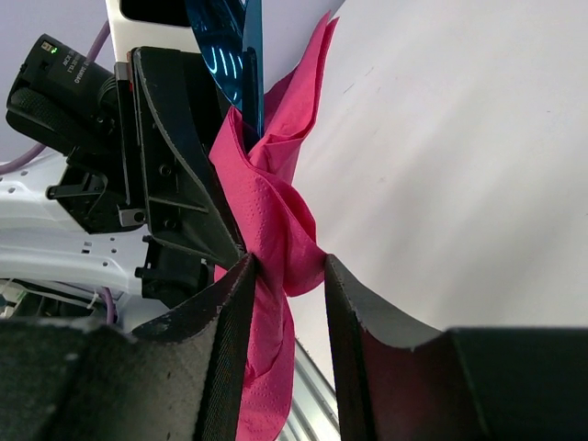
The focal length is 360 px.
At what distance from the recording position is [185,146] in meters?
0.172

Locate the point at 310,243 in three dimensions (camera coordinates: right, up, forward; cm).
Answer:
(0.6, -0.9, 13.9)

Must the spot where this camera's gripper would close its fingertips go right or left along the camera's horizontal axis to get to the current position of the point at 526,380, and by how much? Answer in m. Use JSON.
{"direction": "right", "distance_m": 0.023}

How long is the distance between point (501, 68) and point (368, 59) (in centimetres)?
22.3

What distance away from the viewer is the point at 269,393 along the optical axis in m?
0.160

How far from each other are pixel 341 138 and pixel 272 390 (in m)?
0.431

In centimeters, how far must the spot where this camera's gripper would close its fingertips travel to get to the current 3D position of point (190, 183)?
6.7

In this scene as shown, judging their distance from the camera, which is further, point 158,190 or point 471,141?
point 471,141

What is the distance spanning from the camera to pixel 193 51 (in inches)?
7.74

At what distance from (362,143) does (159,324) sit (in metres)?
0.461

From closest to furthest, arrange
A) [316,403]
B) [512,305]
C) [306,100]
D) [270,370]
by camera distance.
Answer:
1. [306,100]
2. [270,370]
3. [512,305]
4. [316,403]

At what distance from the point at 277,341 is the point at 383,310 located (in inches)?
3.17

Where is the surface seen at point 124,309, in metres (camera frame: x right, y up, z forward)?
(-0.349, -0.182, 0.730)

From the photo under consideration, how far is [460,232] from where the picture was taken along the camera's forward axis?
1.169ft

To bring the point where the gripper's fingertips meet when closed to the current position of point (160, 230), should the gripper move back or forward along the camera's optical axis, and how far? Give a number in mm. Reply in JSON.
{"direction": "forward", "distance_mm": 50}

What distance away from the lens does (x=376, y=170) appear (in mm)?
465

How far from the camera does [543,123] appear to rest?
349 mm

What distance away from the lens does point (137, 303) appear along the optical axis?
2.319 feet

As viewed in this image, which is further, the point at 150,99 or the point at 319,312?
the point at 319,312

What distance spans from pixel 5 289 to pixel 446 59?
102.6 cm

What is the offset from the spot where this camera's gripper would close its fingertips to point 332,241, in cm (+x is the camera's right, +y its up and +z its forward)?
(5.0, -0.9, 31.2)

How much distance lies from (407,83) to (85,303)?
719mm

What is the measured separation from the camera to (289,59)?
29.39 inches

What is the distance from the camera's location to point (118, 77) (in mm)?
189

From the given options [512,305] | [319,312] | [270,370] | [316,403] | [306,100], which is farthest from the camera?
[319,312]

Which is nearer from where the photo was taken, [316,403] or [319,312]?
[316,403]

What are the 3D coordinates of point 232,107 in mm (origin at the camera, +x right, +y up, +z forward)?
(-26, 46, 148)
